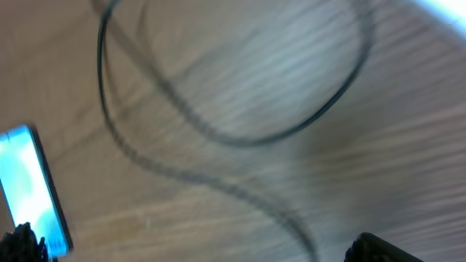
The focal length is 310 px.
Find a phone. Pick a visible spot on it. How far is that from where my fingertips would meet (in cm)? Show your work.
Where the fingertips would meet: pixel (202, 248), depth ≈ 9.5 cm
Phone: pixel (16, 149), depth ≈ 37.0 cm
Forward = object depth − fingertip depth = 37.0 − 9.5 = 27.5 cm
Right of the fingertips ≈ -22.2 cm
Down from the fingertips ≈ -1.7 cm
Total distance = √(forward² + right² + down²) = √(27.5² + (-22.2)² + (-1.7)²) = 35.4 cm
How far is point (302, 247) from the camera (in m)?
0.285
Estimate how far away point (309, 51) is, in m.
0.263
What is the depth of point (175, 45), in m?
0.301
